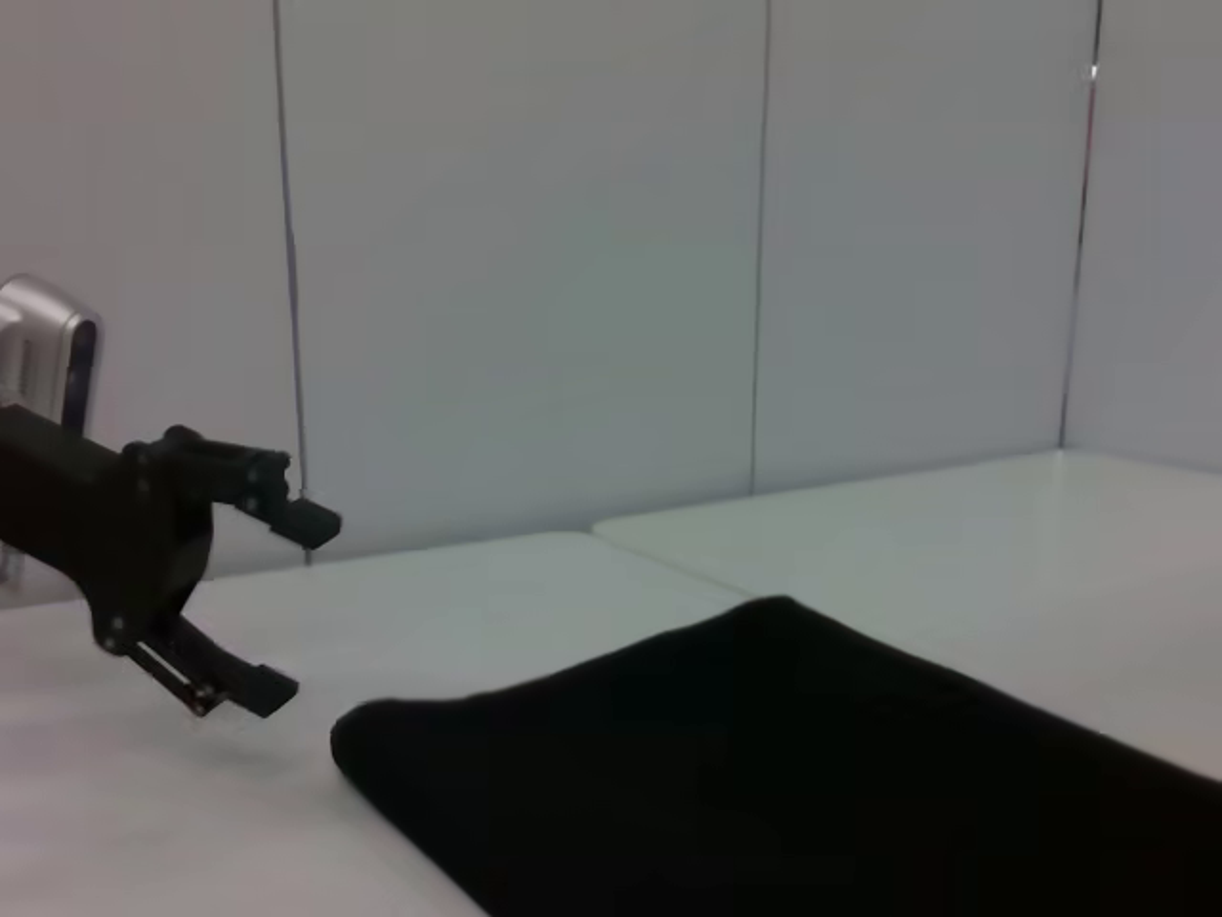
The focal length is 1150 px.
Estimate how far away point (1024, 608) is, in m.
0.698
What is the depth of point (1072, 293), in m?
1.164
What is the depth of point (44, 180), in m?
0.696
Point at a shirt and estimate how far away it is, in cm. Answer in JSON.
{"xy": [802, 784], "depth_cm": 46.8}
